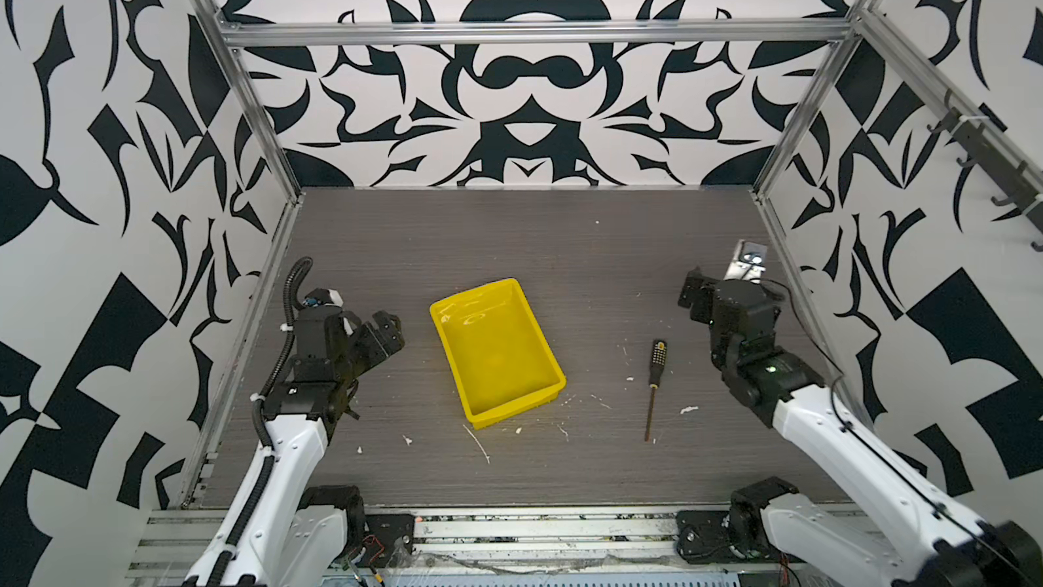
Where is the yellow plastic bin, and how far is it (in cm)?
(500, 361), 95.5 cm
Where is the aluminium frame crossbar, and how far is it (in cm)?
(222, 33), 93.5 cm
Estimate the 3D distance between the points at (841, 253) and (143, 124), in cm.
127.3
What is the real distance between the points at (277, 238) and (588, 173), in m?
0.79
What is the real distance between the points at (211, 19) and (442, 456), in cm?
89.4
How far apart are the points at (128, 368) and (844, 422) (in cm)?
94.6
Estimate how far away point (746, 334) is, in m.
0.61
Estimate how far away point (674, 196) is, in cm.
125.5
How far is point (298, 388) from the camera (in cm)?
59.5
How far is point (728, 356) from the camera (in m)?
0.62
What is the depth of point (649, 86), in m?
1.07
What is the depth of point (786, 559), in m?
0.73
